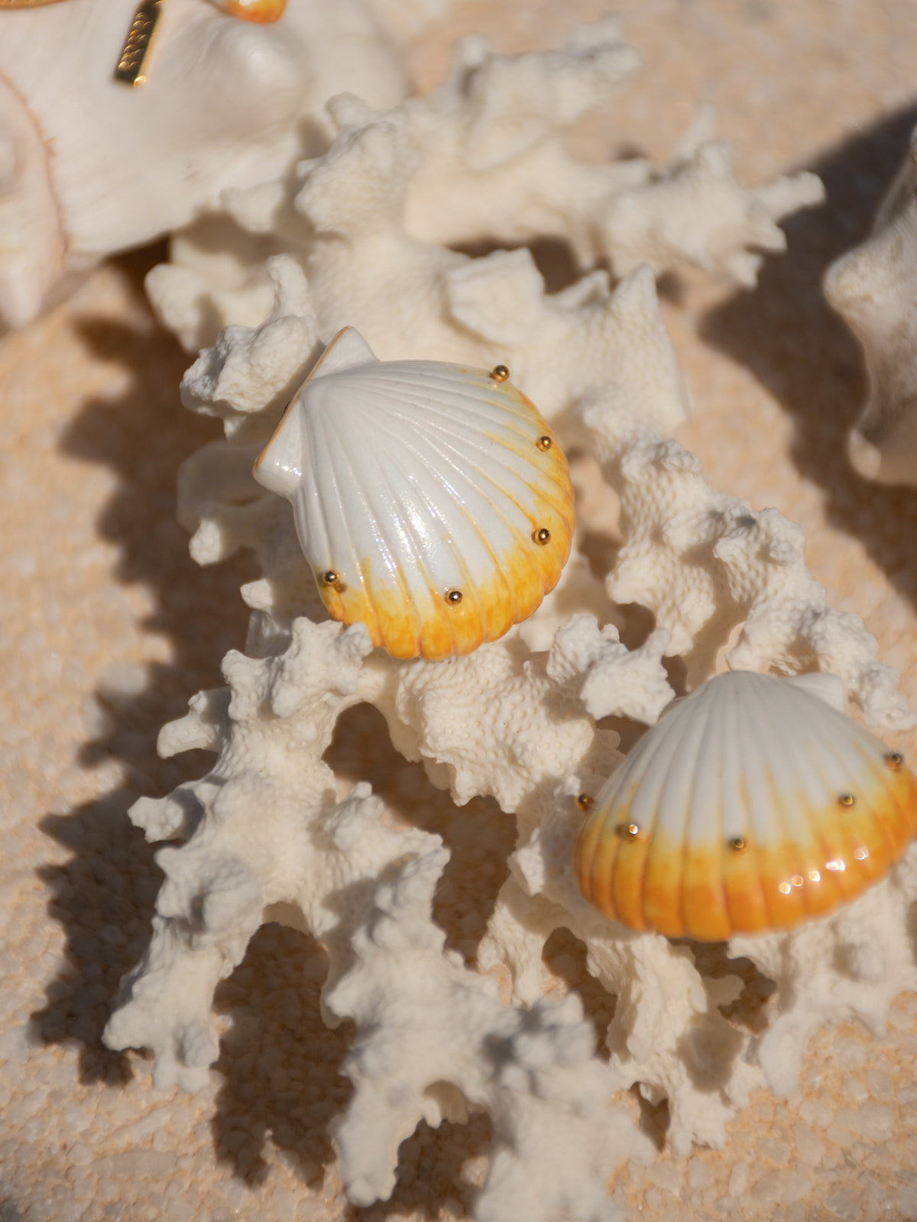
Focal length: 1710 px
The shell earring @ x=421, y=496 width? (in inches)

1.0 in

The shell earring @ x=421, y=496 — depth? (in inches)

5.3 in

